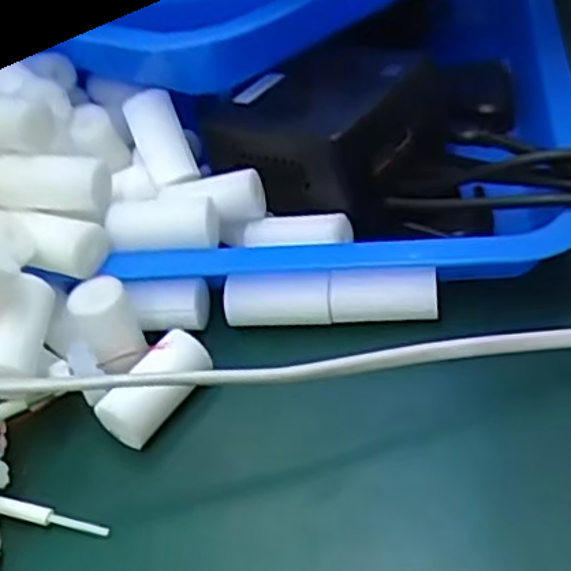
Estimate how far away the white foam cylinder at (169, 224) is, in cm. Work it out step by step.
Opposite edges: (105, 227), (219, 222)
Actual size: about 4.4 cm
Size in pixels = sqrt((219 - 105)^2 + (227 - 222)^2) = 114 px
Focal length: about 810 px
Distance from the camera = focal length * actual size / size in pixels = 810 * 4.4 / 114 = 31.3 cm
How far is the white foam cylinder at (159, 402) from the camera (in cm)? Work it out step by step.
Opposite edges: (111, 434), (202, 343)
Actual size: about 4.5 cm
Size in pixels = sqrt((202 - 111)^2 + (434 - 343)^2) = 129 px
Distance from the camera = focal length * actual size / size in pixels = 810 * 4.5 / 129 = 28.3 cm
